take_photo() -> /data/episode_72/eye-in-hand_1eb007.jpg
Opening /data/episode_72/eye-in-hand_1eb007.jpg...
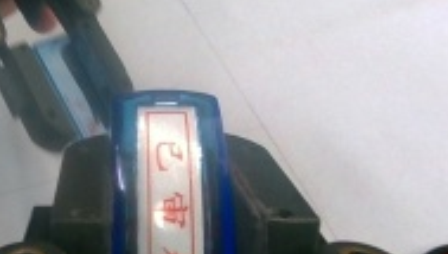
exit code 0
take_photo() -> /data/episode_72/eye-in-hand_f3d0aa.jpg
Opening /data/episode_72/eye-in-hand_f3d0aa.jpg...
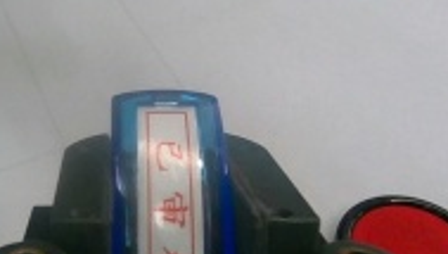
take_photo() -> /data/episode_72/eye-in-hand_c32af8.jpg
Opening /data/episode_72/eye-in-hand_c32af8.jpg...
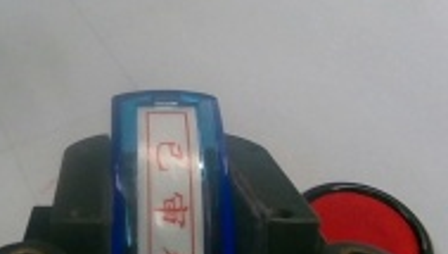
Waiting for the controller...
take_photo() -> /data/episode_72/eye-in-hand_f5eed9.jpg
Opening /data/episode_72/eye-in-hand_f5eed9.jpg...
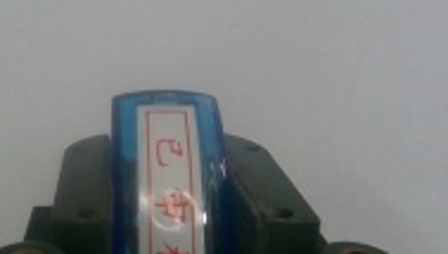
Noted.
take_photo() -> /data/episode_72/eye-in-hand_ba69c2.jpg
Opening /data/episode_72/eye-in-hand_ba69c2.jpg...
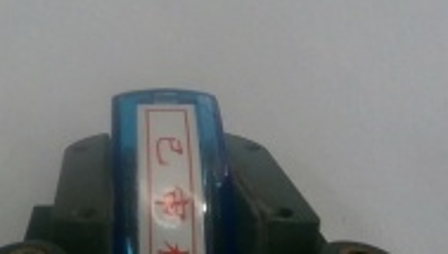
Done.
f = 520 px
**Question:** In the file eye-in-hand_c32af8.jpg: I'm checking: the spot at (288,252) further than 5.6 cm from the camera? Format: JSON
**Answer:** {"answer": true}

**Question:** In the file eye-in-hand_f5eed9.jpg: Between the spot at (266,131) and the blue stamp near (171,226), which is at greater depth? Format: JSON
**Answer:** {"answer": "spot at (266,131)"}

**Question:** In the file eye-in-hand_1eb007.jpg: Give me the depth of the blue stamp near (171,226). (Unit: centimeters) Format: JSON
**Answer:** {"answer_cm": 8.7}

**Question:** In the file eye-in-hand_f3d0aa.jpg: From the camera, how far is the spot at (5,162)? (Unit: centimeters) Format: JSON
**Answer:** {"answer_cm": 31.0}

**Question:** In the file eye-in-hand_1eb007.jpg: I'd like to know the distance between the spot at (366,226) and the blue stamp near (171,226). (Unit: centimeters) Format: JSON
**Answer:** {"answer_cm": 23.8}

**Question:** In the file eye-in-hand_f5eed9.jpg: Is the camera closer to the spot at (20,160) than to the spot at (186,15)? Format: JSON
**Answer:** {"answer": true}

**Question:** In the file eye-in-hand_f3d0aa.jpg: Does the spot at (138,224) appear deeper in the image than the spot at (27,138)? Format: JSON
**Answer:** {"answer": false}

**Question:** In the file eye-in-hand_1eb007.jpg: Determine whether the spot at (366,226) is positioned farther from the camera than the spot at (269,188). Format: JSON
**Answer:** {"answer": true}

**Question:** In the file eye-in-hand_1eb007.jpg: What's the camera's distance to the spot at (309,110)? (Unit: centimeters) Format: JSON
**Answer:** {"answer_cm": 37.2}

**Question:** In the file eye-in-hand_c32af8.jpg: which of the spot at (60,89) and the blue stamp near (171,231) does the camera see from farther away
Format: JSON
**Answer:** {"answer": "spot at (60,89)"}

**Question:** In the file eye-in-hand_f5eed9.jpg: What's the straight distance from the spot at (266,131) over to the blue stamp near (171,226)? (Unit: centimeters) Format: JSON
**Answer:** {"answer_cm": 10.1}

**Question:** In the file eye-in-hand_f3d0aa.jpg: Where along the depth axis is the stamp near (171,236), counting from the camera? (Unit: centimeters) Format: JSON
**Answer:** {"answer_cm": 8.7}

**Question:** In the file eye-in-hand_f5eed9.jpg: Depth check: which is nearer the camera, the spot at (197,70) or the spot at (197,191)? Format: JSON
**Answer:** {"answer": "spot at (197,191)"}

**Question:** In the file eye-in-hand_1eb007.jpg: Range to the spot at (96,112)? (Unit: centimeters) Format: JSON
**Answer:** {"answer_cm": 19.7}

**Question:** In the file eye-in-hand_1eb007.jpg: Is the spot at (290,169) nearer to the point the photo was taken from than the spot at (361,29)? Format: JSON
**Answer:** {"answer": true}

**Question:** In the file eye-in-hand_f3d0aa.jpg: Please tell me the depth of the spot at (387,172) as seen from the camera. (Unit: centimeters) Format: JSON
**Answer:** {"answer_cm": 32.1}

